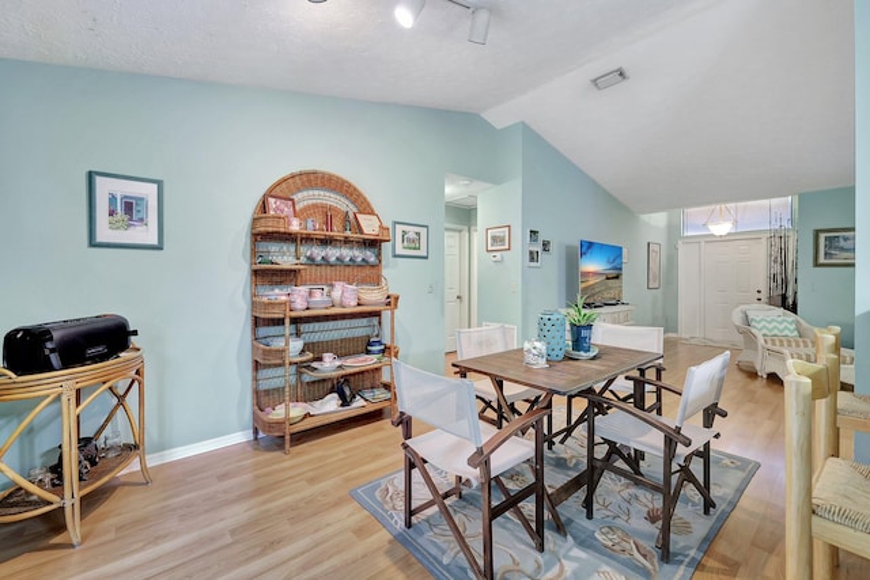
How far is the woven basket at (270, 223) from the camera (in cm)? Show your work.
Edge pixels: (251, 224), (289, 222)
Real span ≈ 24.9 cm
Span in the image = √((289 − 251)² + (224 − 222)²) = 38 px
Focal length ≈ 390 px
Distance from the camera = focal length × real span / span in the image = 390 × 24.9 / 38 = 255.6 cm
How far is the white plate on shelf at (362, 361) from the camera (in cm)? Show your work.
Edge pixels: (340, 363), (378, 358)
Real span ≈ 29.0 cm
Span in the image = √((378 − 340)² + (363 − 358)²) = 38 px
Distance from the camera = focal length × real span / span in the image = 390 × 29.0 / 38 = 297.6 cm
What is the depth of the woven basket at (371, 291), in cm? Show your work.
Edge pixels: (357, 290), (389, 290)
Real span ≈ 24.4 cm
Span in the image = 389 − 357 = 32 px
Distance from the camera = focal length × real span / span in the image = 390 × 24.4 / 32 = 297.4 cm
